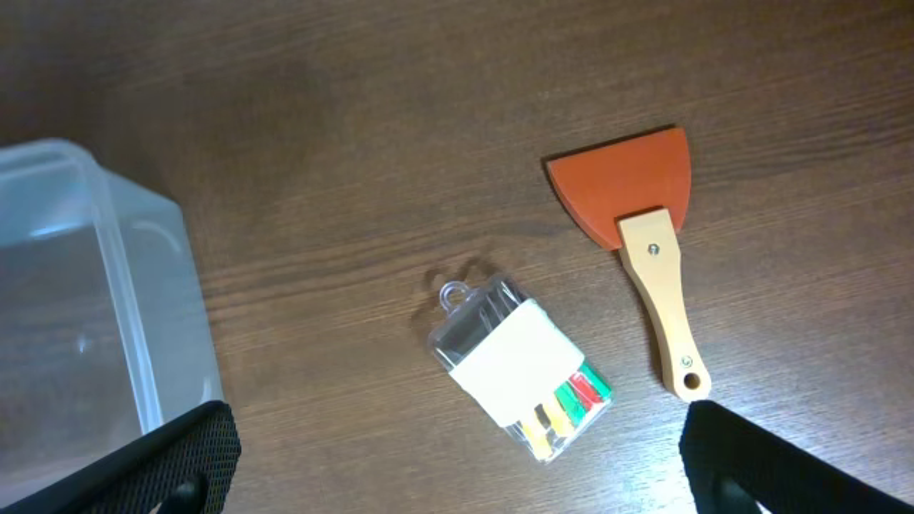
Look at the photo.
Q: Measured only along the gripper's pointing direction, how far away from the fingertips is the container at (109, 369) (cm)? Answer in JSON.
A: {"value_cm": 18.7}
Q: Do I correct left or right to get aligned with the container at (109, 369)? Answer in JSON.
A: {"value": "left"}
